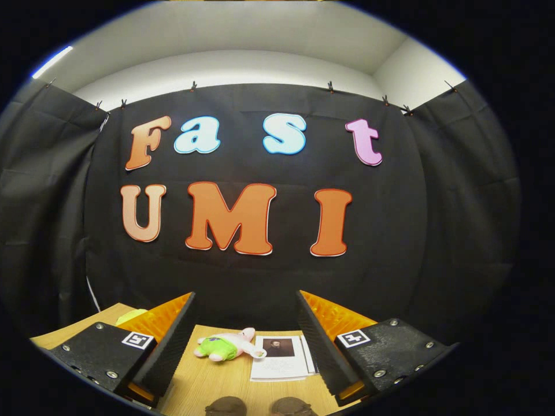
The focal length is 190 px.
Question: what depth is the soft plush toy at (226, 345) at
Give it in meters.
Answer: The camera is 0.387 meters from the soft plush toy at (226, 345).

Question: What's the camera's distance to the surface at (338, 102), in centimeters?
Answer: I'd say 91.8 centimeters.

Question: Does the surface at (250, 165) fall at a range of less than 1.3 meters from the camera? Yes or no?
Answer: Yes.

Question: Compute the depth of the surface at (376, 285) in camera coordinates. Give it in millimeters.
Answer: About 771 millimeters from the camera.

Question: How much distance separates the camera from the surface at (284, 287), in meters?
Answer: Roughly 0.736 meters from the viewpoint.

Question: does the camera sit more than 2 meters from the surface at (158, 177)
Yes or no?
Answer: No.

